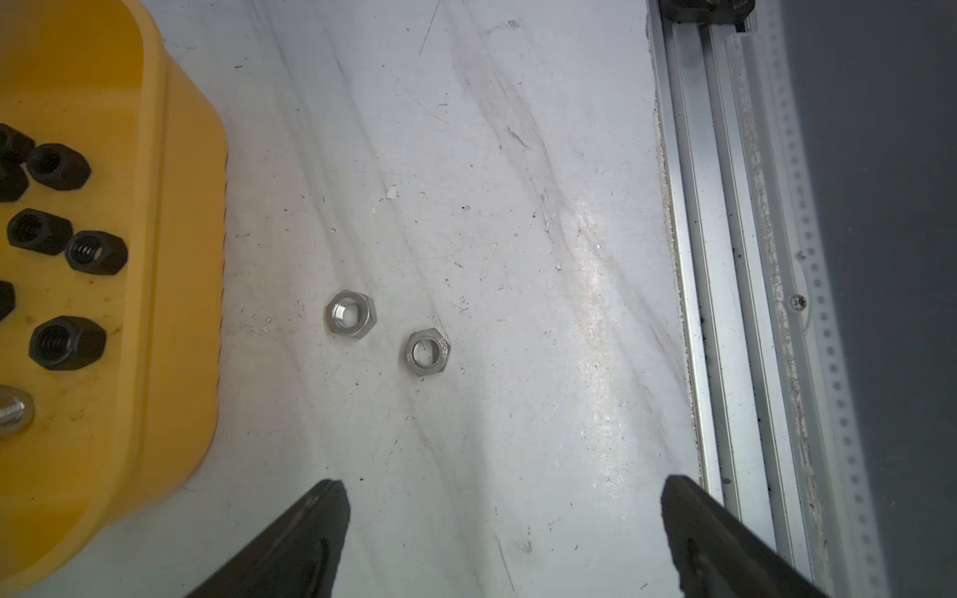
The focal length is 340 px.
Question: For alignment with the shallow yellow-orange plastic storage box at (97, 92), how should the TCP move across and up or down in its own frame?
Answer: Left by 217 millimetres, then up by 100 millimetres.

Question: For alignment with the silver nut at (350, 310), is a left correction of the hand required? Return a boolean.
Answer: True

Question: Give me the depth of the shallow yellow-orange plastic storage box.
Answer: Around 186 millimetres.

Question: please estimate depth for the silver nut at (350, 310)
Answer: Around 195 millimetres.

